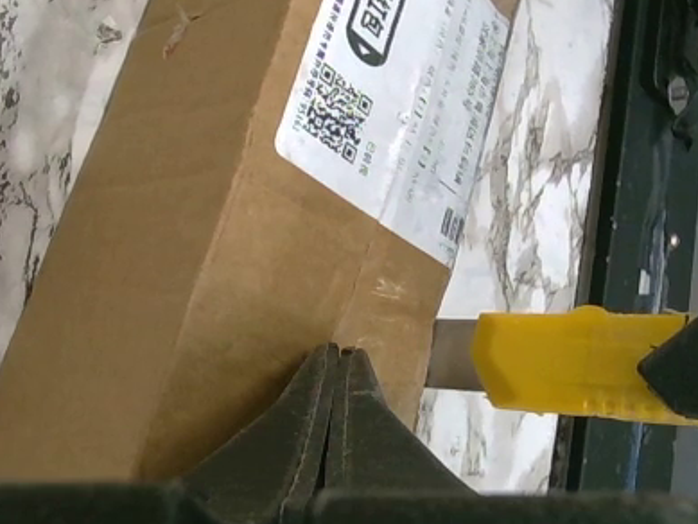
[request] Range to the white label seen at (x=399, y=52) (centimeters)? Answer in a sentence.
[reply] Along the camera's viewing axis, the white label seen at (x=399, y=52) is 16.3 cm out.
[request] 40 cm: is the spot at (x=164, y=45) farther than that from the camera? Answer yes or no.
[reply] No
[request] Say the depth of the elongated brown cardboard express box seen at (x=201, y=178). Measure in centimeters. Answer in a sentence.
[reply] The estimated depth of the elongated brown cardboard express box seen at (x=201, y=178) from the camera is 13.9 cm.
